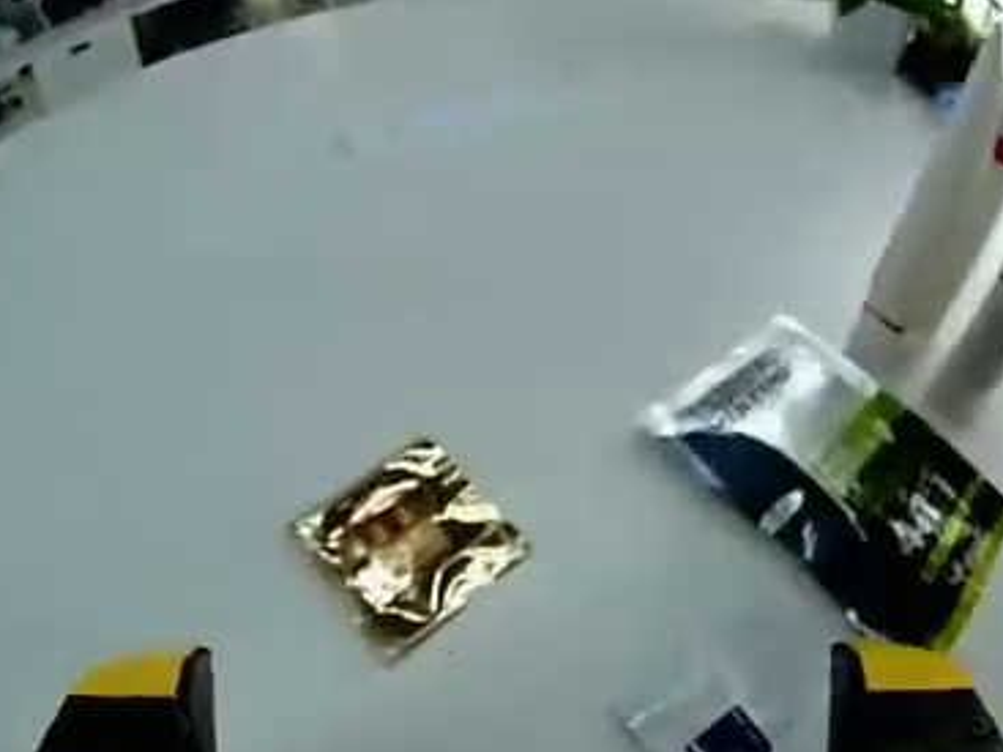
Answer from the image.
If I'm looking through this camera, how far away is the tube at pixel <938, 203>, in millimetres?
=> The camera is separated from the tube at pixel <938, 203> by 173 millimeters.
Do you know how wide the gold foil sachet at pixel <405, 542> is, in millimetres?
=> The gold foil sachet at pixel <405, 542> is approximately 57 millimeters in width.
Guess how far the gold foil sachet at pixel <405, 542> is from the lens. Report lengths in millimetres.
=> The camera sees the gold foil sachet at pixel <405, 542> at a depth of 193 millimeters.
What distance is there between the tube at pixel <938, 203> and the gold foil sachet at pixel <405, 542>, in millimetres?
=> The distance from the tube at pixel <938, 203> to the gold foil sachet at pixel <405, 542> is 244 millimeters.
